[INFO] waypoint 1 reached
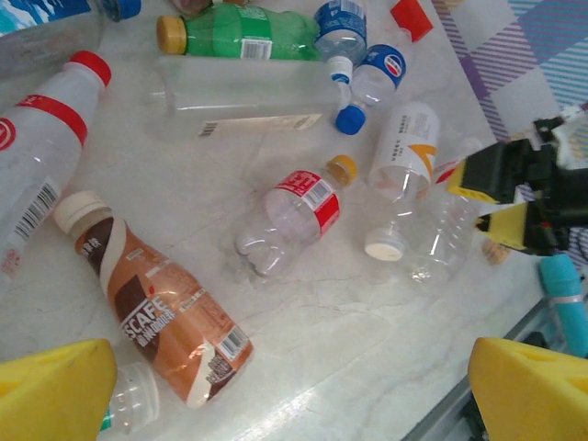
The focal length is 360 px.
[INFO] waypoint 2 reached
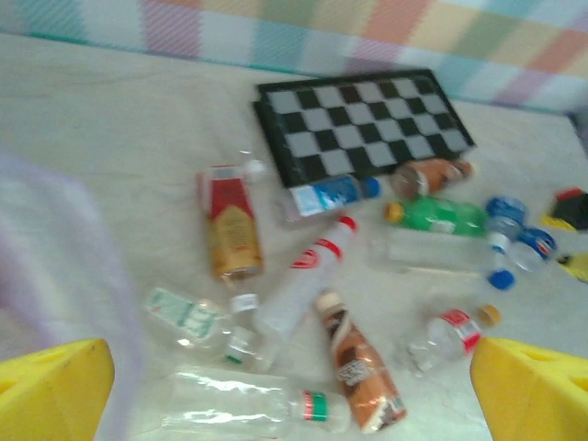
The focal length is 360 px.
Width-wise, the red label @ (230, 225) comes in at 0.062 m.
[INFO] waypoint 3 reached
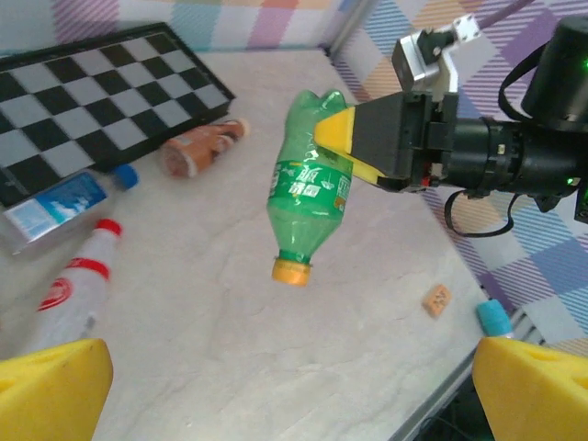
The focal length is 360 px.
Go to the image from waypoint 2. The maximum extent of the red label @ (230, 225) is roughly 0.144 m.
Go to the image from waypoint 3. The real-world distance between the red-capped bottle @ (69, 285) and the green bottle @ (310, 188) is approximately 0.266 m.
